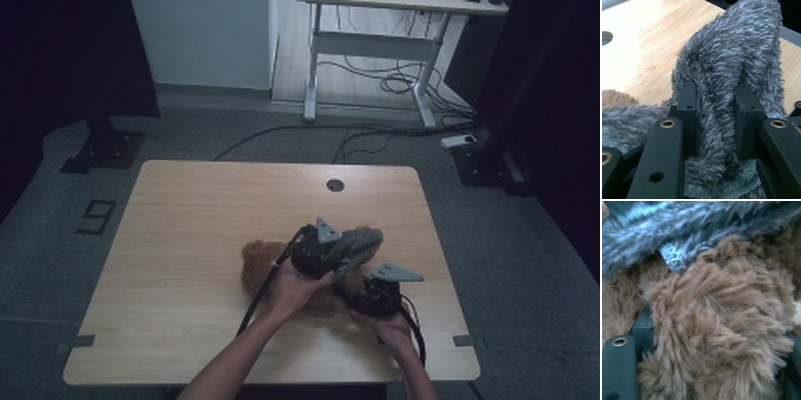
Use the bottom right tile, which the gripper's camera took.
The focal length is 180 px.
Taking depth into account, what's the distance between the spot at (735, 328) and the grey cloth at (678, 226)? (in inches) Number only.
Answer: 2.0
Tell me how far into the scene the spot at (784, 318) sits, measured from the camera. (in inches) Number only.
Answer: 2.9
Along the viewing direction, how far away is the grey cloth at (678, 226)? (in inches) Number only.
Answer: 3.1
